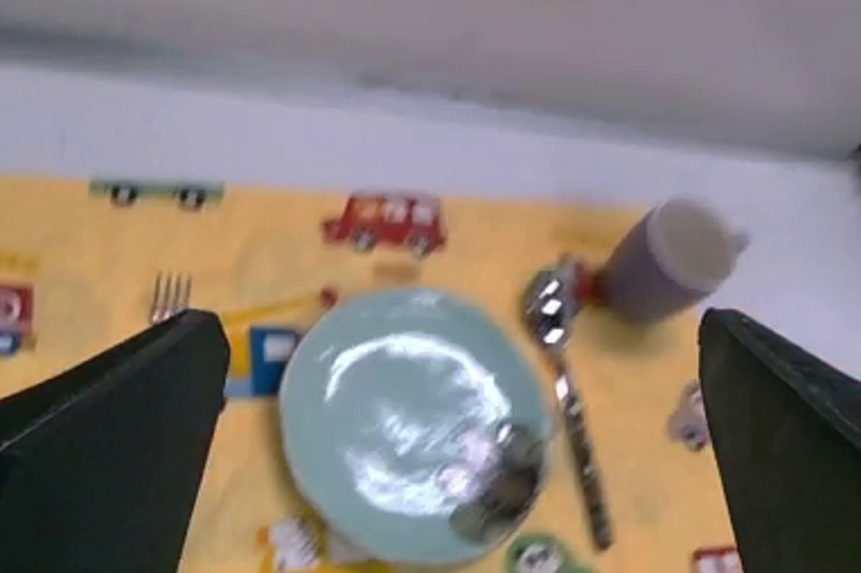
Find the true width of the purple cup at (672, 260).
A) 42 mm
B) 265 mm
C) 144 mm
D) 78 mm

D

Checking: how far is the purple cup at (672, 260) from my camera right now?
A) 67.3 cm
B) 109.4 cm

A

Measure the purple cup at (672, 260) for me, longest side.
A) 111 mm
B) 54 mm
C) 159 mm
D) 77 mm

A

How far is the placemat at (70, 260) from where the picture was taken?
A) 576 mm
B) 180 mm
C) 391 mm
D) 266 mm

A

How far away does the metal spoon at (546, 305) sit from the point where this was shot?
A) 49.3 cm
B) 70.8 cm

B

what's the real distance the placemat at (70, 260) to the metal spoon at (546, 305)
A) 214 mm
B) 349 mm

B

